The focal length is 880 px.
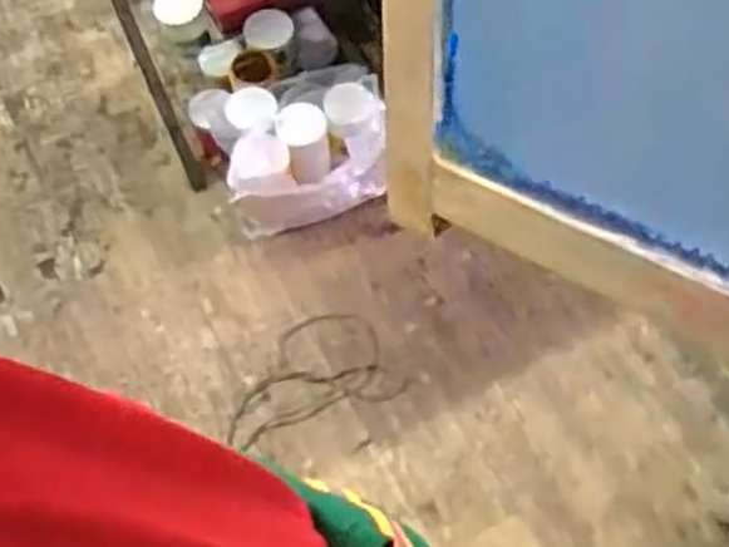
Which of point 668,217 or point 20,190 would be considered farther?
point 20,190

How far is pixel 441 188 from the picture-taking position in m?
0.542

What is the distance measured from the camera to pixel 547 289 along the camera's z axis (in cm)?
167.3

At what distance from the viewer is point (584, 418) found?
1543 millimetres

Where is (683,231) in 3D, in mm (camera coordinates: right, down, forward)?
(158, -21, 431)

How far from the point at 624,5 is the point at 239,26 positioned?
60.80 inches

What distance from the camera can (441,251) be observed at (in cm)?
171.4

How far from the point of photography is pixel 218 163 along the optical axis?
1789 mm

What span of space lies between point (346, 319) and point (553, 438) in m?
0.428

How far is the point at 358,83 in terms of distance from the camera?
1683 millimetres

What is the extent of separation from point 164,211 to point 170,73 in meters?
0.297

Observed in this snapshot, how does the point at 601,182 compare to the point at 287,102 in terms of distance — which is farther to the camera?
the point at 287,102

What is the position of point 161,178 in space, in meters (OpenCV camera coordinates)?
(-0.414, -0.193, 1.821)

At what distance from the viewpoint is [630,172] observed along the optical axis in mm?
439

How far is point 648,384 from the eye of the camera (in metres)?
1.575

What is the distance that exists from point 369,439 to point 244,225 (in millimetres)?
522

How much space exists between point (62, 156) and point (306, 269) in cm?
58.5

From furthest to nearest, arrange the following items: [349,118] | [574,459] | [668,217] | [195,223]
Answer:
1. [195,223]
2. [349,118]
3. [574,459]
4. [668,217]

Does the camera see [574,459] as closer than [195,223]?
Yes

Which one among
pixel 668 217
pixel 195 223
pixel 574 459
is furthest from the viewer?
pixel 195 223

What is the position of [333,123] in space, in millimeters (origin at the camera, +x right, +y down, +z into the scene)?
(-59, -283, 1673)

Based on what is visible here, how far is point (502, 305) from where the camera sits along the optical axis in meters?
1.661

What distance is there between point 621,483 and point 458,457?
282 millimetres
